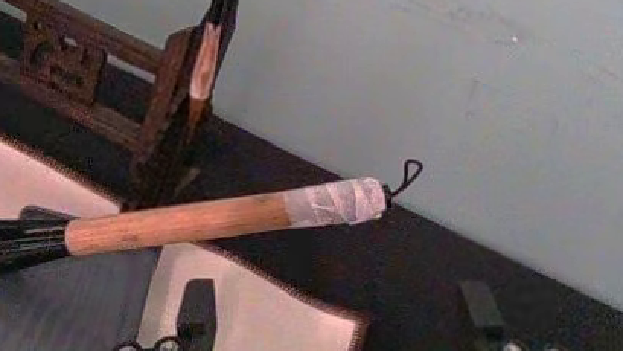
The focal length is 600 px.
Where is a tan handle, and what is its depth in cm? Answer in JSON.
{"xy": [348, 200], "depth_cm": 20.5}
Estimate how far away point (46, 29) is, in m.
0.320
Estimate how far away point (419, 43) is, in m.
0.437
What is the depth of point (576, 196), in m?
0.445
